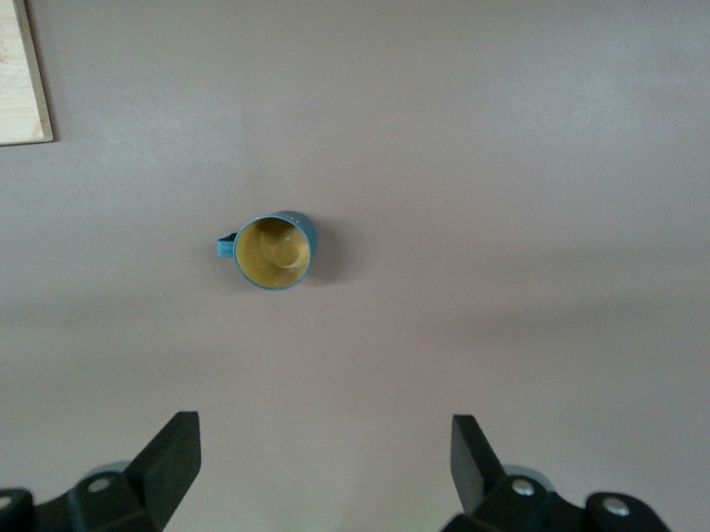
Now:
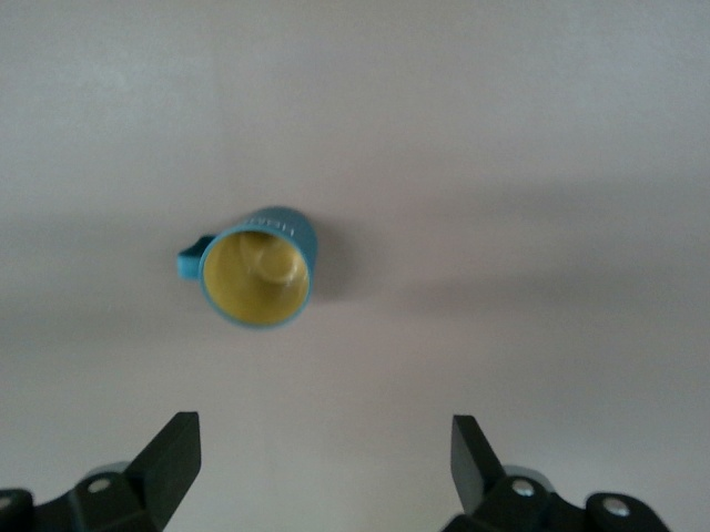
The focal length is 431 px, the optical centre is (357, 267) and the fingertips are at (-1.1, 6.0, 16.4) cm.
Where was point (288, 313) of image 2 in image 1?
[296, 280]
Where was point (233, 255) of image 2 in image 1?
[255, 247]
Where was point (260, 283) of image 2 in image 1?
[274, 266]
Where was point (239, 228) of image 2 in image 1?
[259, 217]
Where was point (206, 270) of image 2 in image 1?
[237, 250]
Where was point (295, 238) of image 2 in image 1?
[300, 225]
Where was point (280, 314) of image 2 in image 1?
[289, 281]
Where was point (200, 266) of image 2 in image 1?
[233, 246]
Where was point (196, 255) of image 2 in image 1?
[230, 240]
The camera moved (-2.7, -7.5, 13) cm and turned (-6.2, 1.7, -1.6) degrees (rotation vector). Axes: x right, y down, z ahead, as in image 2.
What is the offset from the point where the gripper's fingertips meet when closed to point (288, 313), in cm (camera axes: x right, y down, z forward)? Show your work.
Same point in image 1: (296, 280)
Lens distortion: small
Without the rotation = (296, 280) rotated by (6.2, -1.7, 1.6) degrees = (283, 231)
Disparity in y = 231 − 313 = -82 px
Pixels from centre = 231 − 267 = -36 px
Depth = (focal length × move down − pixels from centre × move ahead) / disparity = (431 × (-7.5) − (-36) × 13) / (-82) = (-3232.5 − (-468)) / (-82) = -2764.5 / (-82) = 33.7 cm
Right of the camera = (x − centre x) × depth / focal length = (288 − 357) × 33.7 / 431 = -5.4 cm
Down from the camera = (y − centre y) × depth / focal length = (313 − 267) × 33.7 / 431 = 3.6 cm
From the fingertips = (right, down, depth) − fingertips = (-5.4, 3.6, 33.7) − (-1.1, 6.0, 16.4) = (-4.3, -2.4, 17.3) cm
Between the fingers? no
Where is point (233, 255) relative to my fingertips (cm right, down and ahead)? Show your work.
Same point in image 1: (255, 247)
Lens distortion: small
Without the rotation = (255, 247) rotated by (6.2, -1.7, 1.6) degrees = (241, 196)
Disparity in y = 196 − 255 = -59 px
Pixels from centre = 196 − 267 = -71 px
Depth = (focal length × move down − pixels from centre × move ahead) / disparity = (431 × (-7.5) − (-71) × 13) / (-59) = (-3232.5 − (-923)) / (-59) = -2309.5 / (-59) = 39.1 cm
Right of the camera = (x − centre x) × depth / focal length = (233 − 357) × 39.1 / 431 = -11.2 cm
Down from the camera = (y − centre y) × depth / focal length = (255 − 267) × 39.1 / 431 = -1.1 cm
From the fingertips = (right, down, depth) − fingertips = (-11.2, -1.1, 39.1) − (-1.1, 6.0, 16.4) = (-10.1, -7.1, 22.7) cm
Between the fingers? no
